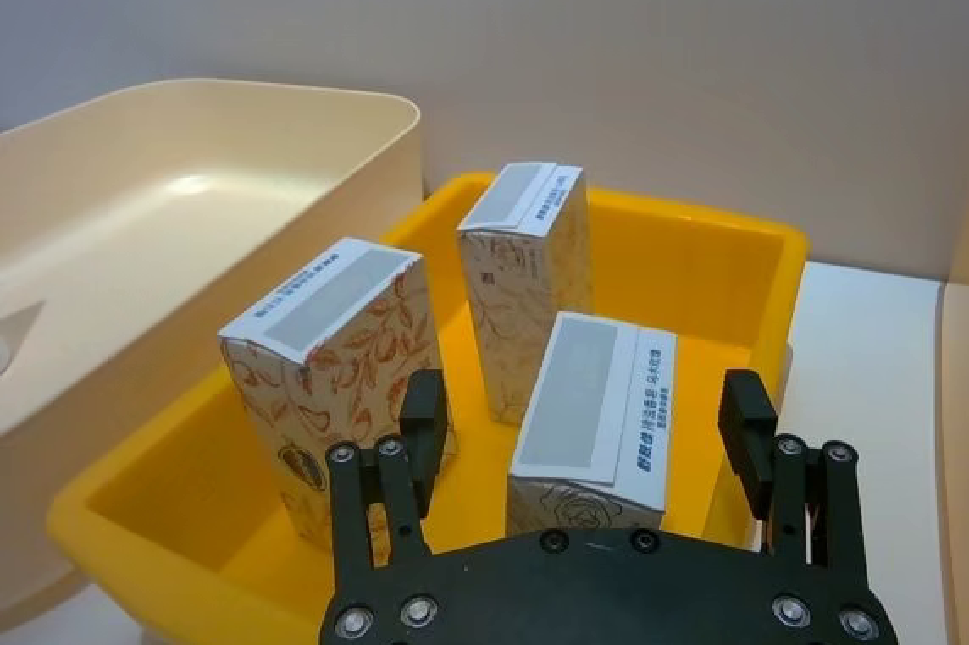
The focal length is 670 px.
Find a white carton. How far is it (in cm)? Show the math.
Pixel: (593, 449)
Edge pixels: (524, 422), (669, 433)
Size in the image = √((669 − 524)² + (433 − 422)²) = 145 px
Physical size ≈ 3.5 cm
Distance from the camera = focal length × physical size ÷ size in the image = 670 × 3.5 ÷ 145 = 16.2 cm
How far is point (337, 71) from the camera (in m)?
0.464
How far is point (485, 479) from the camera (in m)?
0.271
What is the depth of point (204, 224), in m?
0.464
